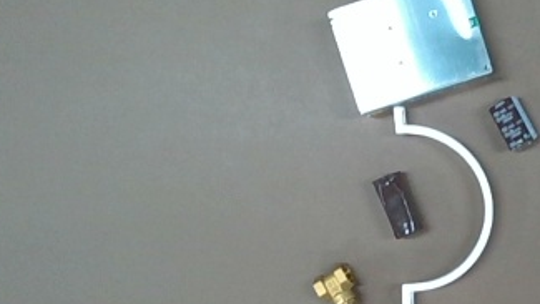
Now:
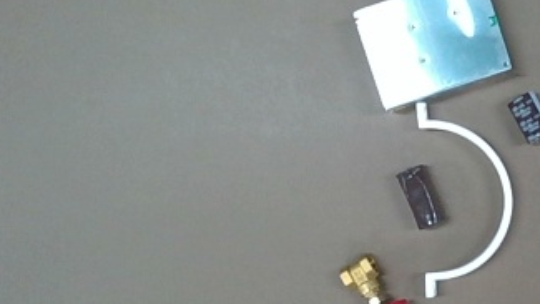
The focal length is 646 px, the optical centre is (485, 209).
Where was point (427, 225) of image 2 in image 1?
[405, 234]
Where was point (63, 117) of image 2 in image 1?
[27, 119]
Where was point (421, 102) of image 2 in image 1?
[398, 106]
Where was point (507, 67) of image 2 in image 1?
[488, 70]
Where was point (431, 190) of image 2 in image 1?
[408, 197]
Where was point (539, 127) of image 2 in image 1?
[521, 133]
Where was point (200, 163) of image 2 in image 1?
[169, 168]
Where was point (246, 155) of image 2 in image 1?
[217, 160]
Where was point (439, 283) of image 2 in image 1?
[417, 294]
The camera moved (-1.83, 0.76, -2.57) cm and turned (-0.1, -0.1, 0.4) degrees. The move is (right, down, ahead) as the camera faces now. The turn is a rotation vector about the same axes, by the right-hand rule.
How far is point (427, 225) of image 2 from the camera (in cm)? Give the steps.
Match in image 1: (405, 234)
Lens distortion: small
Without the rotation = (405, 234) rotated by (0.1, 0.1, -0.4) degrees = (406, 233)
Shift in x = 406 − 427 = -21 px
Pixels from centre = 406 − 485 = -79 px
Depth = (focal length × move right − pixels from centre × move ahead) ÷ shift = (646 × (-1.83) − (-79) × (-2.57)) ÷ (-21) = (-1182.18 − 203.03) ÷ (-21) = -1385.21 ÷ (-21) = 66.0 cm
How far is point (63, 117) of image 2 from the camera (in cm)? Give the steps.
Match in image 1: (27, 119)
Lens distortion: too large to triangulate
Depth by eye ≈ 66.6 cm
